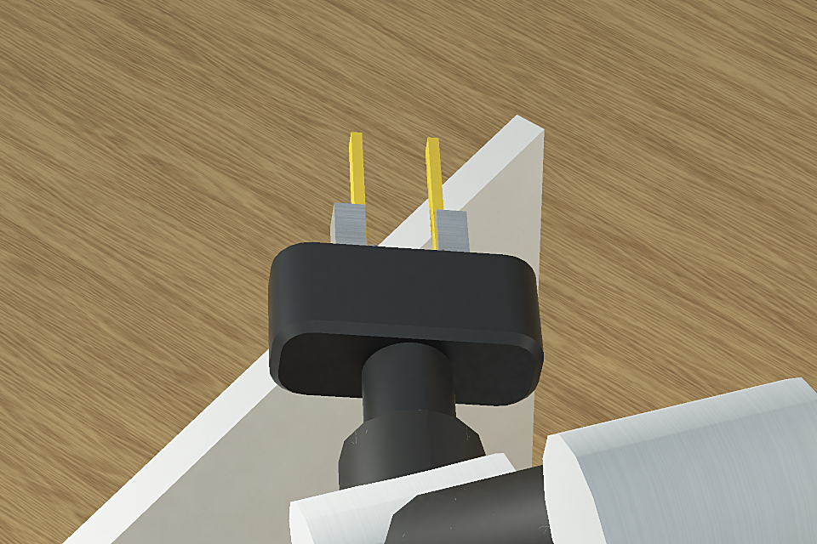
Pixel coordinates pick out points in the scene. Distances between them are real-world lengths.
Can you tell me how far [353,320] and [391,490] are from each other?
12.1 centimetres

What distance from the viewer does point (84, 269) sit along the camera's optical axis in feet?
9.488

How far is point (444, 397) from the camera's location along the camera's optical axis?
147.2 cm

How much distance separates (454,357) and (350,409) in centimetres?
27.4

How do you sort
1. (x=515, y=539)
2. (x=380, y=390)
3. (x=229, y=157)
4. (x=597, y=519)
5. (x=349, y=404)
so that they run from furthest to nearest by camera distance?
(x=229, y=157) → (x=349, y=404) → (x=380, y=390) → (x=515, y=539) → (x=597, y=519)

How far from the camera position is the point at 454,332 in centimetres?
149.3

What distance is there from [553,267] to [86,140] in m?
0.483

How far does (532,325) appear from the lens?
4.946ft

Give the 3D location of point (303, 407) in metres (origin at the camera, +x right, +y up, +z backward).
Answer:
(-0.059, -0.076, -1.715)

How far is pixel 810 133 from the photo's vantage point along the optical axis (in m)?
3.006

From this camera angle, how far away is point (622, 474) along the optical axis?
1149 mm

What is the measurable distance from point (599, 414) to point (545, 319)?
12.3cm

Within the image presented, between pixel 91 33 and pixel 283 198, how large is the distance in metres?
0.306

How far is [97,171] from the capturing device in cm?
297.8

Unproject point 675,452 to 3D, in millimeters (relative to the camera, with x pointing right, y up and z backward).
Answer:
(100, -68, -1156)

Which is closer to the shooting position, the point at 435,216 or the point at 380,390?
the point at 380,390

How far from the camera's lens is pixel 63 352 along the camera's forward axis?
2.824 meters

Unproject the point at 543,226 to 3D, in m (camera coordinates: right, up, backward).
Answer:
(0.128, 0.043, -2.925)

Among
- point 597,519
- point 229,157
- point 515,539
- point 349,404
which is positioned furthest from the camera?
point 229,157

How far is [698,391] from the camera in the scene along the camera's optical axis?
2.787 meters

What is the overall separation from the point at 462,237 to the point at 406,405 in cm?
13.7

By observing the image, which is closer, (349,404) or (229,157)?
(349,404)
